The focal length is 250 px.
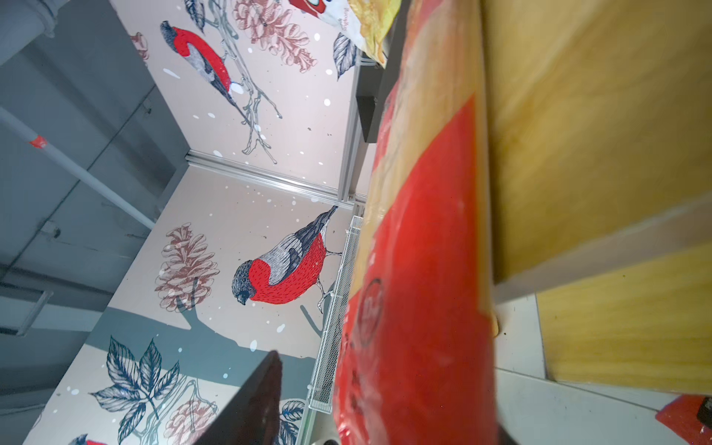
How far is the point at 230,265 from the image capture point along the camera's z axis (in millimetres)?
734

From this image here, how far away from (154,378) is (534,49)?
85.7 centimetres

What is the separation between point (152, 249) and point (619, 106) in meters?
0.931

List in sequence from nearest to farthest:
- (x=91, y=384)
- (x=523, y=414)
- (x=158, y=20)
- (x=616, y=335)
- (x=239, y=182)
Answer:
(x=616, y=335), (x=523, y=414), (x=158, y=20), (x=91, y=384), (x=239, y=182)

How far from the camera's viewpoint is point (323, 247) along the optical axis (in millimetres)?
795

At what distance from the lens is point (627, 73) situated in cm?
4.6

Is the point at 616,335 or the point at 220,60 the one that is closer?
the point at 616,335

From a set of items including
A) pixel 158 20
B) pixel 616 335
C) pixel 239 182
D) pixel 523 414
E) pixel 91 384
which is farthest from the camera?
pixel 239 182

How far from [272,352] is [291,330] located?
653 mm

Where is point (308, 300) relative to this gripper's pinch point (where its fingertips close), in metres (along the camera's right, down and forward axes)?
(-0.133, 0.171, 0.631)

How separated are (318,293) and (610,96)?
29.18 inches

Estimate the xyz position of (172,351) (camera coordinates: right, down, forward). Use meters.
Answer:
(-0.459, 0.314, 0.630)

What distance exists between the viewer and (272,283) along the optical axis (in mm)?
730

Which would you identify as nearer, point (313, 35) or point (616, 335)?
point (616, 335)

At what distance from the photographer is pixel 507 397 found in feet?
1.563

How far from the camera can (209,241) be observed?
29.64 inches

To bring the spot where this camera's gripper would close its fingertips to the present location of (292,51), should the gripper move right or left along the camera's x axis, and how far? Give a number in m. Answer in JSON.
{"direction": "left", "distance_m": 0.124}

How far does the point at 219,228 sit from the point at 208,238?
4.0 cm

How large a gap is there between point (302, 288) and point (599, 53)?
0.749 m

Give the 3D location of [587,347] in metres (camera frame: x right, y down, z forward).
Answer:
(0.191, 0.099, 0.204)

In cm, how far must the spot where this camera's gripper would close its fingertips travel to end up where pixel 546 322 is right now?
25.0

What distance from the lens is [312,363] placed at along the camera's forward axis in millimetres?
661

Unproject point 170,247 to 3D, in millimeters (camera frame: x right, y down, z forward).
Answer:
(-539, 79, 730)

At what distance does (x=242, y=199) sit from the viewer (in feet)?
2.697

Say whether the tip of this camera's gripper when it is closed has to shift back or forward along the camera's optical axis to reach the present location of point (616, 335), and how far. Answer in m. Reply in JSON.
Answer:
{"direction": "forward", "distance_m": 0.092}

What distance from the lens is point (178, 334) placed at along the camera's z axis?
0.648 m
